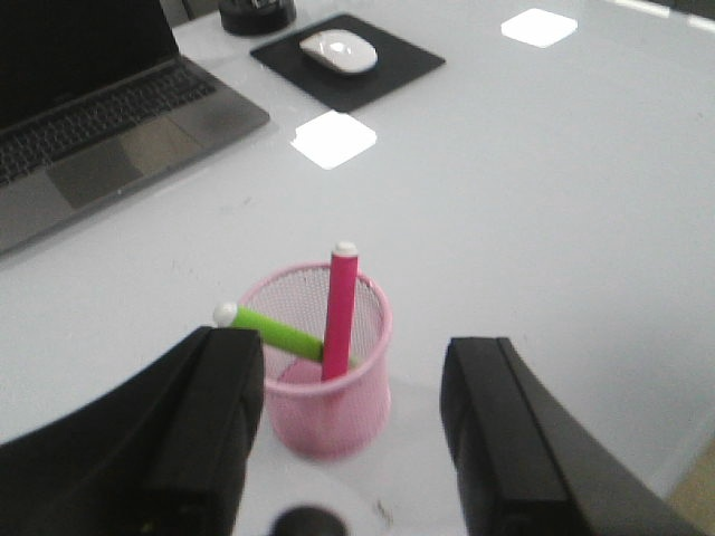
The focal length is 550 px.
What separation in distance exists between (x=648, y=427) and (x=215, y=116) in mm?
491

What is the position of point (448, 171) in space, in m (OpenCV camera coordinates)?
(0.086, -0.068, 0.522)

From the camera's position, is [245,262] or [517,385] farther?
[245,262]

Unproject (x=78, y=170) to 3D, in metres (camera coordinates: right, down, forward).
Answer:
(-0.278, -0.072, 0.549)

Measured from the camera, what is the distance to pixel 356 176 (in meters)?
0.527

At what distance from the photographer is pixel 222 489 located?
0.272 ft

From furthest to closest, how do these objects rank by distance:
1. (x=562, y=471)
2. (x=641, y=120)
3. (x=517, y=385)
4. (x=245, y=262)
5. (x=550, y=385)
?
(x=641, y=120) → (x=245, y=262) → (x=550, y=385) → (x=517, y=385) → (x=562, y=471)

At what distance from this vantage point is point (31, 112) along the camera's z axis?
0.626 metres

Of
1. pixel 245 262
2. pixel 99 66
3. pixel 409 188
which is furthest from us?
pixel 99 66

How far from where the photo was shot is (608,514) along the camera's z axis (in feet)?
0.220

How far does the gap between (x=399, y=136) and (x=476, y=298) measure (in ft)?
0.705

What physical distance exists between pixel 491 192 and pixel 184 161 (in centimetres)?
30.1

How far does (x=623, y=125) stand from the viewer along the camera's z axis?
55.1 centimetres

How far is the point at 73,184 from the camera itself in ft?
1.750

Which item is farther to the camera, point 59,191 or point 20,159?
point 20,159

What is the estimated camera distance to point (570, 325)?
39.9 centimetres

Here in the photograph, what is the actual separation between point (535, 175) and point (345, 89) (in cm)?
24.2

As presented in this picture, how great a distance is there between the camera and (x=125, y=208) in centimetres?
52.0

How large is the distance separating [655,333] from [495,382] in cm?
34.8

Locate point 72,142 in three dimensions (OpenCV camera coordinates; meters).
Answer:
(-0.302, -0.106, 0.582)

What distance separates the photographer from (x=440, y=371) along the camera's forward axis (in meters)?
0.381

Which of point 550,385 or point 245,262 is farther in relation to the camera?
point 245,262

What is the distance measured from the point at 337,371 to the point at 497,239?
8.03 inches
